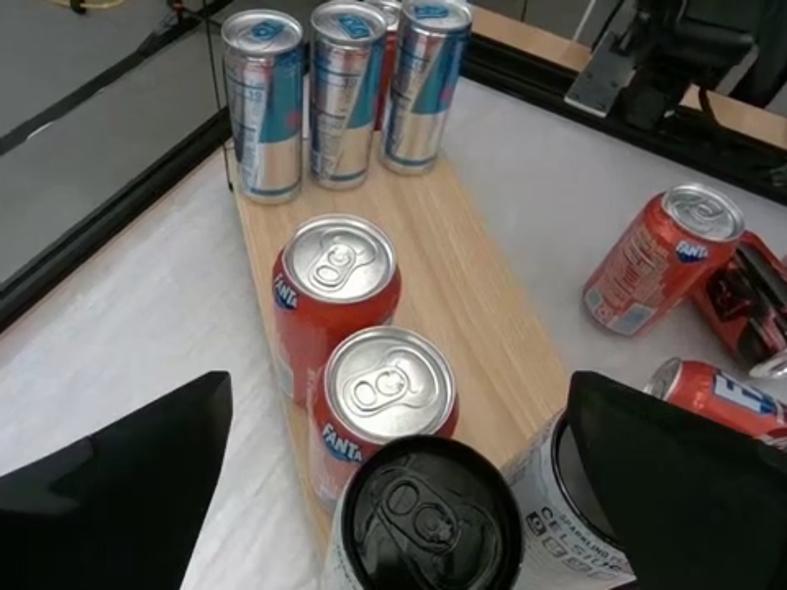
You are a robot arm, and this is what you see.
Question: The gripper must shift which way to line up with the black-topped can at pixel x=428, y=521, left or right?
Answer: right

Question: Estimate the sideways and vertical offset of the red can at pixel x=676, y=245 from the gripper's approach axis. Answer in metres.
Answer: 0.212 metres right; 0.031 metres down

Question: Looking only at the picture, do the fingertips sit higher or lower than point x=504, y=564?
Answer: higher

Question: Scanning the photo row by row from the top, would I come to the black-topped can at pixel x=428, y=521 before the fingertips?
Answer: no

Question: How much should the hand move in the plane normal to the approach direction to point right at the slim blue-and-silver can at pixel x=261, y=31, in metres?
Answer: 0.066 metres left; 0.102 metres up

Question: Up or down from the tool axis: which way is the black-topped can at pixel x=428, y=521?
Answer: down

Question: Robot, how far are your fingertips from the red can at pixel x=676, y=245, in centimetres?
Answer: 33.2 centimetres

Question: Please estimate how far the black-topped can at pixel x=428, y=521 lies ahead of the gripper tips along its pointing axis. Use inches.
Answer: 1.1 inches

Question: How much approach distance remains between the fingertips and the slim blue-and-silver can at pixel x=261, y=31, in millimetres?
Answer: 280 millimetres

